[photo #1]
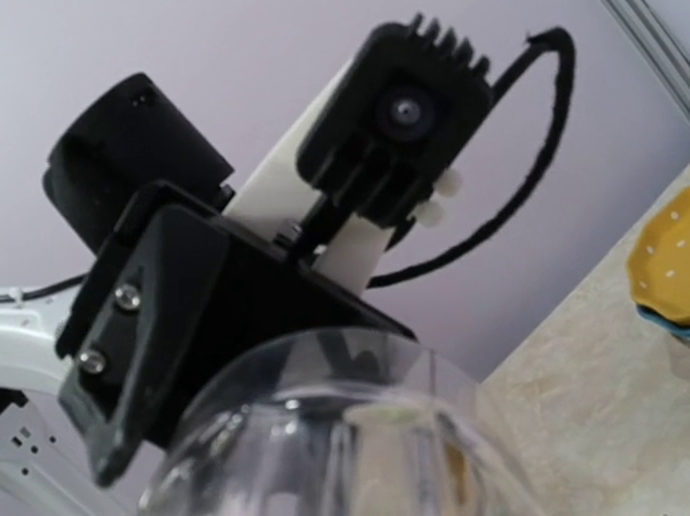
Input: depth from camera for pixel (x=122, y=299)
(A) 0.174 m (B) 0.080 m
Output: A
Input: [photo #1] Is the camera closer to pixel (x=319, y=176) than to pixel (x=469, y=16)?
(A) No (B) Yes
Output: B
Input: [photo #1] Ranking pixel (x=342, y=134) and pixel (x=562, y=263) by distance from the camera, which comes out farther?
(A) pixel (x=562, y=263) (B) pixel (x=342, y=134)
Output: A
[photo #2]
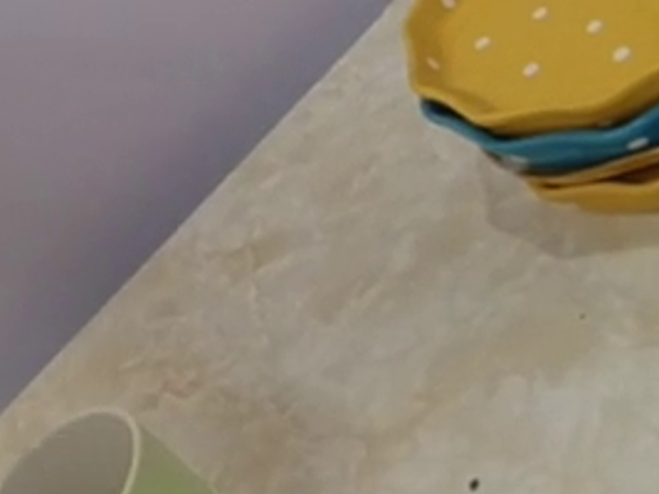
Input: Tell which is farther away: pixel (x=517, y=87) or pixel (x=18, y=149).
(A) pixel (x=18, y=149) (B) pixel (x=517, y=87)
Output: A
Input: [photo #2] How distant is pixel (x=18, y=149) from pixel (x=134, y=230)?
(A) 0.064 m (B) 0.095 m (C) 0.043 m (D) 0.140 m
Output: B
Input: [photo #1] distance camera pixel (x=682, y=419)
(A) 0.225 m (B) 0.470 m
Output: B
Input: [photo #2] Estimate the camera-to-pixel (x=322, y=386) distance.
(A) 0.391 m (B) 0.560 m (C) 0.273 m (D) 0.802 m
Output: B
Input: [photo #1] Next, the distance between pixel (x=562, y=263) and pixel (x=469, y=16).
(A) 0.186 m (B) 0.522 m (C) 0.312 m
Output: C
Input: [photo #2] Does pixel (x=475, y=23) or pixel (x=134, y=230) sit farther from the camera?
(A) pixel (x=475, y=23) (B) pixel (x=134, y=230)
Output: B
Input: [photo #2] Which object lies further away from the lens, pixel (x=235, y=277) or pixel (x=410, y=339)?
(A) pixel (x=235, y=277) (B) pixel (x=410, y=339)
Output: A
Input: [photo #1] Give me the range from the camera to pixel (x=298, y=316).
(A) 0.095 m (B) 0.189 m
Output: B
